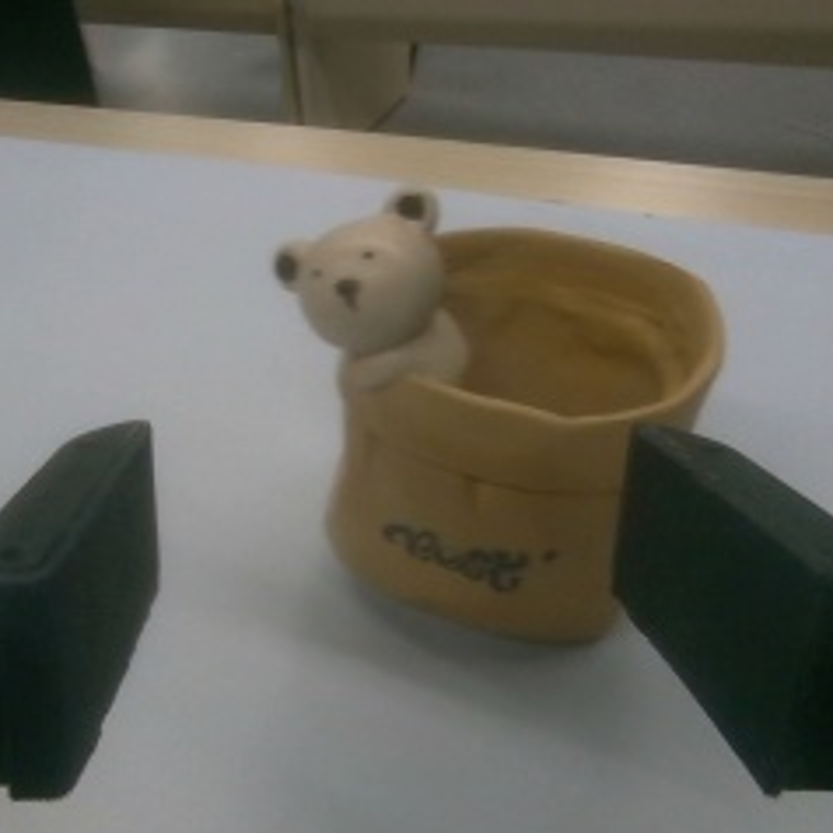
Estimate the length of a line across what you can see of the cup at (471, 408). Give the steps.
Real size ≈ 9.4 cm
Opposite edges: (418, 602), (521, 227)
Apparent size = √((521 - 418)² + (602 - 227)²) = 389 px
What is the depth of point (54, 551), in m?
0.069
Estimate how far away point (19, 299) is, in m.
0.333
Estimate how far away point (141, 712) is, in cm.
18.5
